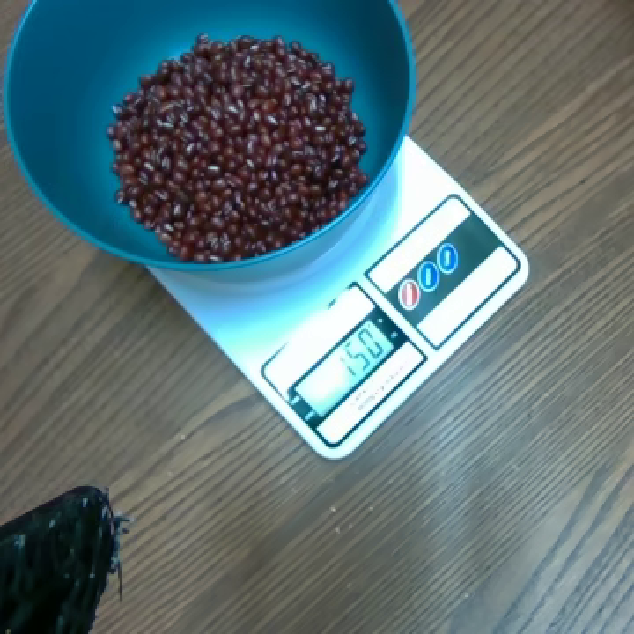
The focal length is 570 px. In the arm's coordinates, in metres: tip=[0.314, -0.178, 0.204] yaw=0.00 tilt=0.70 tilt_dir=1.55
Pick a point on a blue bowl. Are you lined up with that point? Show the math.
Blue bowl: at (92, 43)
Where the gripper would land, going straight down: (380, 479)
Error right in the picture ≈ -0.139 m
Error up in the picture ≈ 0.198 m
Picture right, in the arm's axes = (cos(yaw), sin(yaw)) = (cos(0.00), sin(0.00)) = (1.000, 0.000)
Picture up, in the arm's axes = (-sin(yaw), cos(yaw)) = (0.000, 1.000)
Move = error right × picture right + error up × picture up = -0.139 × (1.000, 0.000) + 0.198 × (0.000, 1.000) = (-0.139, 0.198) m
Goal = tip + move = (0.314, -0.178) + (-0.139, 0.198) = (0.175, 0.020) m
Distance to move = √((-0.139)² + 0.198²) = 0.242 m
Lined up (within 0.02 m)? 0.242 ≥ 0.02, so no
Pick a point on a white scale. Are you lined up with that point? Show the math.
White scale: at (339, 333)
Where the gripper would land, going straight down: (380, 479)
Error right in the picture ≈ -0.023 m
Error up in the picture ≈ 0.073 m
Picture right, in the arm's axes = (cos(yaw), sin(yaw)) = (cos(0.00), sin(0.00)) = (1.000, 0.000)
Picture up, in the arm's axes = (-sin(yaw), cos(yaw)) = (0.000, 1.000)
Move = error right × picture right + error up × picture up = -0.023 × (1.000, 0.000) + 0.073 × (0.000, 1.000) = (-0.023, 0.073) m
Goal = tip + move = (0.314, -0.178) + (-0.023, 0.073) = (0.291, -0.105) m
Distance to move = √((-0.023)² + 0.073²) = 0.077 m
Lined up (within 0.02 m)? 0.077 ≥ 0.02, so no
